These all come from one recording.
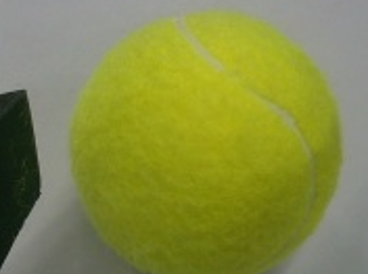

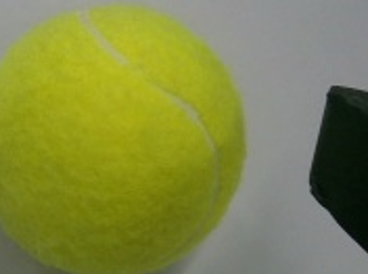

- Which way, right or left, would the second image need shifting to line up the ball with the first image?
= right
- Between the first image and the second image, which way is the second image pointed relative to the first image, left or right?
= right
